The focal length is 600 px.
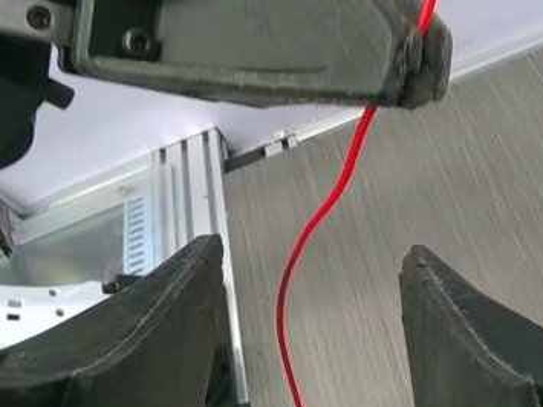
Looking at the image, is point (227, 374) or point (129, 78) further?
point (227, 374)

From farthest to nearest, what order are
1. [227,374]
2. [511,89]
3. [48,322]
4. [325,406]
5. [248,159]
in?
[248,159], [511,89], [227,374], [325,406], [48,322]

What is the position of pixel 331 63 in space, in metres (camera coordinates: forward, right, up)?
(0.105, 0.011, 0.025)

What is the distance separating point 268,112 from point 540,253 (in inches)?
14.16

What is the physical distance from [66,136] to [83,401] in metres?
0.700

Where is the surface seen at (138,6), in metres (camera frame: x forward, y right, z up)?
(0.143, -0.031, 0.047)

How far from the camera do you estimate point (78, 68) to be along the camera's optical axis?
145 millimetres

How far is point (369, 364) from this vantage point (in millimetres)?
507

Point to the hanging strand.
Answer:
(282,322)

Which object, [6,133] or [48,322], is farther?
[48,322]

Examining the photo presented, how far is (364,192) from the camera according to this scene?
1.976 ft

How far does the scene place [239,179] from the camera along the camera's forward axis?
0.682 m

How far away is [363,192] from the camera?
603mm

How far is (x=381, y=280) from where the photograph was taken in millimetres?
544

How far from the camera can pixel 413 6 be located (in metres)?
0.105

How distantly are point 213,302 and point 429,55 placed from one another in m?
0.074

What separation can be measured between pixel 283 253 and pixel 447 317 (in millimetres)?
511

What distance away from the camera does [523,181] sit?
535 mm
